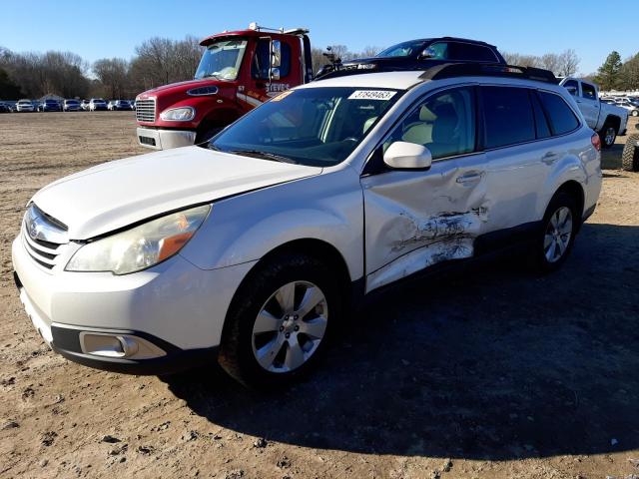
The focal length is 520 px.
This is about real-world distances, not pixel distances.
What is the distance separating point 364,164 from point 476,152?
1.19 meters

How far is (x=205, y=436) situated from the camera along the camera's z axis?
103 inches

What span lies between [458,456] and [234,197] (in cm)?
168

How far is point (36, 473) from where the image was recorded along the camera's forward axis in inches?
93.0

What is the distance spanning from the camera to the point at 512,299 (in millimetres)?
4344

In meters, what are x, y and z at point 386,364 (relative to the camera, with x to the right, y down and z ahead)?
(0.42, 0.79, 3.28)

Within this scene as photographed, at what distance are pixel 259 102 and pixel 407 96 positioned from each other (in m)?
5.85

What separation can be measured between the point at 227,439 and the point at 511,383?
5.50 ft

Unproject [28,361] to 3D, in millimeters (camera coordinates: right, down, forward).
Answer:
(-1835, 771, 3287)

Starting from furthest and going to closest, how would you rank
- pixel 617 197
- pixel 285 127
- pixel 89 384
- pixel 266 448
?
pixel 617 197
pixel 285 127
pixel 89 384
pixel 266 448

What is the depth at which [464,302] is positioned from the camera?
427 centimetres

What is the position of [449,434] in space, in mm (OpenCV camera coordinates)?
(664, 994, 2656)

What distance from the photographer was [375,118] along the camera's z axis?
134 inches

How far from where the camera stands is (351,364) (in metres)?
3.28

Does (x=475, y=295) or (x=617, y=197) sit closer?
(x=475, y=295)

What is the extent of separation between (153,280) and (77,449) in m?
0.96

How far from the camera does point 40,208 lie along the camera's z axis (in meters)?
2.94

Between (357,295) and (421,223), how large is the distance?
2.29 ft

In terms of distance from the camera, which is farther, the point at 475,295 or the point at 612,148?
the point at 612,148

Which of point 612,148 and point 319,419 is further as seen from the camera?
point 612,148

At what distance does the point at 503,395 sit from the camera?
2.96 m

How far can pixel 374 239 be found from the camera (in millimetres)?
3186

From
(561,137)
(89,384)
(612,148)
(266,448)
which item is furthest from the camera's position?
(612,148)
